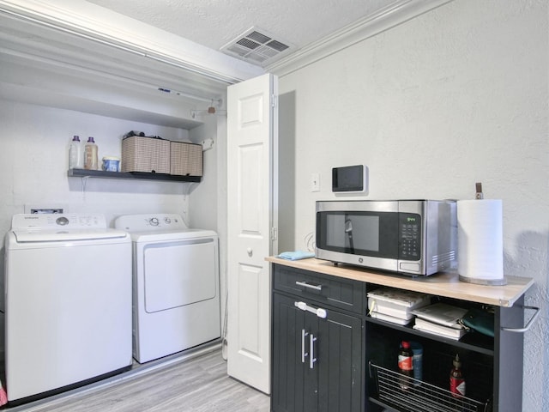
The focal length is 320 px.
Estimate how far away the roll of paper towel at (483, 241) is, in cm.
120.2
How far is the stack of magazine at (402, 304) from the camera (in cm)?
131.4
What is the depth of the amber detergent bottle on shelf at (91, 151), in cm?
267.8
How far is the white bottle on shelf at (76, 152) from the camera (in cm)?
264.5
